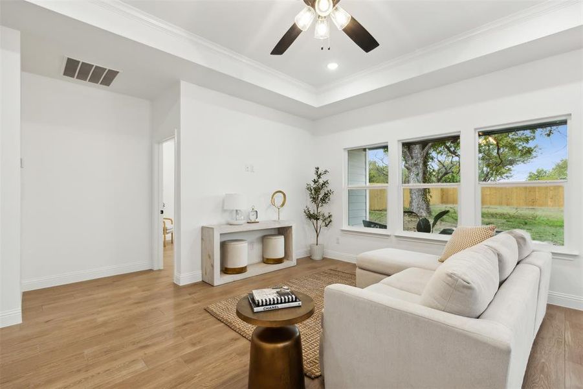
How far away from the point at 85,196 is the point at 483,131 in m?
5.50

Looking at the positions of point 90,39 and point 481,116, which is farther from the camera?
point 481,116

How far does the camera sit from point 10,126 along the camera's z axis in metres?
2.60

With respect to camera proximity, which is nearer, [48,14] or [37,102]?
[48,14]

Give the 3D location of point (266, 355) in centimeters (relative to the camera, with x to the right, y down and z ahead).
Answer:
(-14, 89, 157)

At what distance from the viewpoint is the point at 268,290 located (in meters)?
1.97

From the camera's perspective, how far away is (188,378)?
6.13ft

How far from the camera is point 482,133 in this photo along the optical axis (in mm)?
3750

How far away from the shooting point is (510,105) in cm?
343

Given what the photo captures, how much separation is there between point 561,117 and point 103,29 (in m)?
4.84

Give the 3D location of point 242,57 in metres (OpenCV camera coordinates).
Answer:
(-0.64, -1.81, 3.76)

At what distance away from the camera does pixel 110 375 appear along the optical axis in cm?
190

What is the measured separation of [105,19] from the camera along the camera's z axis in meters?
2.68

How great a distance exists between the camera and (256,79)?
400 centimetres

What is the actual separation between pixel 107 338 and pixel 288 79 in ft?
12.8

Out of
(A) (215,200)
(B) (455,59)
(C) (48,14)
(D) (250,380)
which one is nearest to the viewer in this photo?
(D) (250,380)

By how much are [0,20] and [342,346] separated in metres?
3.85

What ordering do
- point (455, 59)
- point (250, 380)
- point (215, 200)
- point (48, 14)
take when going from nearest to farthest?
point (250, 380) → point (48, 14) → point (455, 59) → point (215, 200)

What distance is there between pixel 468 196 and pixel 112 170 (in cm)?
505

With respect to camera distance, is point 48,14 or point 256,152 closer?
point 48,14

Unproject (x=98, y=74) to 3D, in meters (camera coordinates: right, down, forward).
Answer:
(-2.47, -1.53, 3.64)

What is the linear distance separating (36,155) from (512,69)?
6013mm

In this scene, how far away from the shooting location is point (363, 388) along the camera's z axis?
4.74 ft
